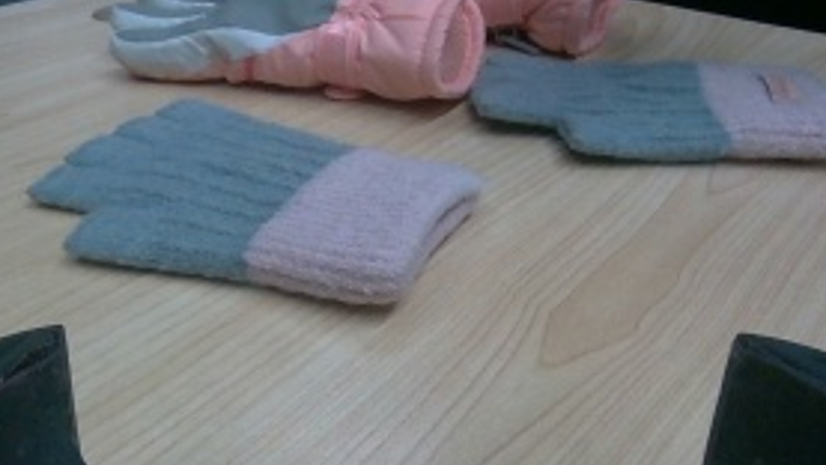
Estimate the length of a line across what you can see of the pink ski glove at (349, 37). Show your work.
Actual size ≈ 18.9 cm
Opposite edges: (114, 37), (481, 37)
Size in pixels = 481 - 114 = 367 px
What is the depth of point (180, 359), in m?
0.184
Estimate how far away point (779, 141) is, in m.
0.259
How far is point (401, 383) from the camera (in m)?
0.176
